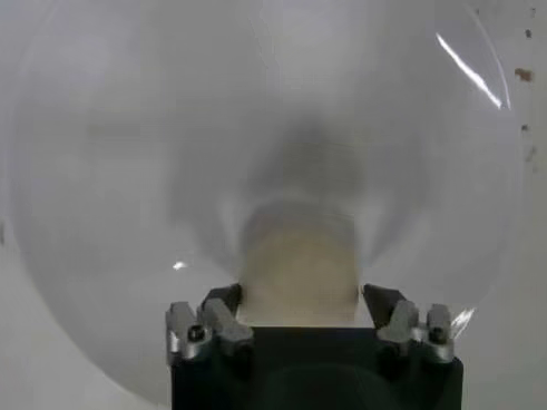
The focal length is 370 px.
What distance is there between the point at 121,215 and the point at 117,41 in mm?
105

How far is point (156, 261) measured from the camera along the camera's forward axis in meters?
0.241

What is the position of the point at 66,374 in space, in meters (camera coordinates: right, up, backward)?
(-0.134, -0.110, -0.238)

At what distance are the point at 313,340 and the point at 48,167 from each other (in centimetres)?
19.0

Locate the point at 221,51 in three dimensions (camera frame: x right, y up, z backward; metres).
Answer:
(-0.032, 0.095, -0.227)

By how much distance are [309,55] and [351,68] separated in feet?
0.095

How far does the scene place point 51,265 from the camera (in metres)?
0.232

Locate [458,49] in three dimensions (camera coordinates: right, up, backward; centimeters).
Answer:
(11.8, 9.9, -22.8)

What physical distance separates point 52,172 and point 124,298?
0.296 ft

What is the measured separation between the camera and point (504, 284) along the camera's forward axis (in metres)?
0.266

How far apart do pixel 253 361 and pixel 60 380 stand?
0.551ft

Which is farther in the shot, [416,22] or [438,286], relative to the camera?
[438,286]

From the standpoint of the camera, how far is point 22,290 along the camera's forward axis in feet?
0.764

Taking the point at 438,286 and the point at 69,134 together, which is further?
the point at 438,286

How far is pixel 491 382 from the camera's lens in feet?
0.889

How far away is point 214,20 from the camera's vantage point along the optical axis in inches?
8.77

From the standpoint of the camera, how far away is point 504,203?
0.241 m

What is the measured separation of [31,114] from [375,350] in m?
0.232

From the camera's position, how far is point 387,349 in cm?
14.8

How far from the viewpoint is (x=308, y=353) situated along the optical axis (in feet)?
0.482
